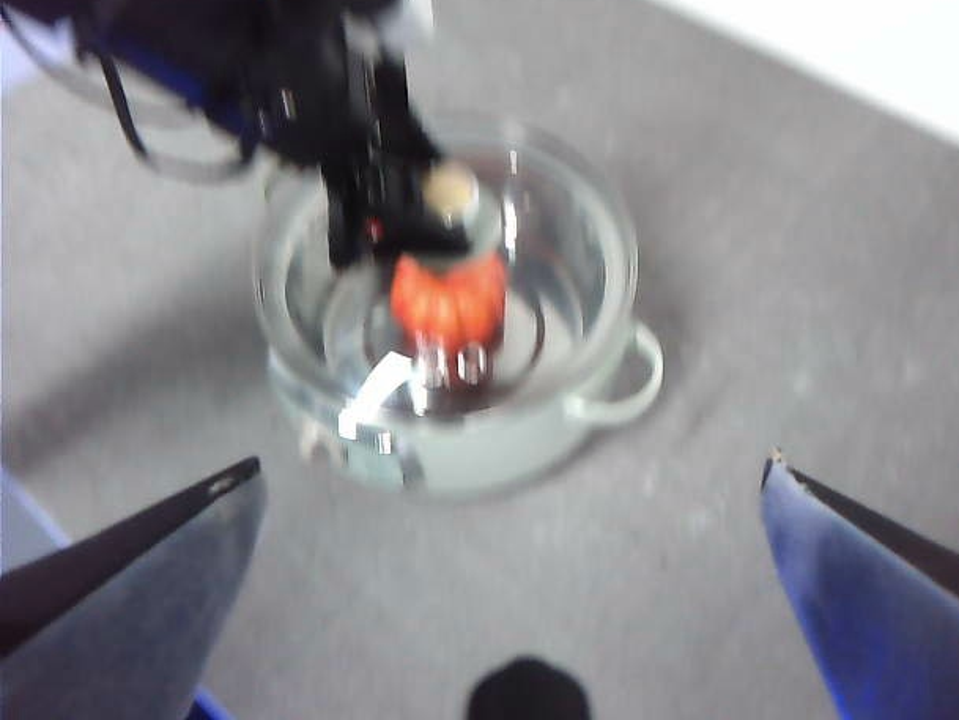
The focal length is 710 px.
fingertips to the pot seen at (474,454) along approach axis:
25.3 cm
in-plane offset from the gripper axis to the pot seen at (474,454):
2.4 cm left; 14.4 cm down
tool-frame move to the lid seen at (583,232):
4.7 cm right; 3.5 cm down; 36.7 cm forward
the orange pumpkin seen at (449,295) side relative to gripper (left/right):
left
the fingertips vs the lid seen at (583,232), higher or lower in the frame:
lower
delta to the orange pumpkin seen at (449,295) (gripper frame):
4.2 cm left; 6.7 cm down; 32.3 cm forward
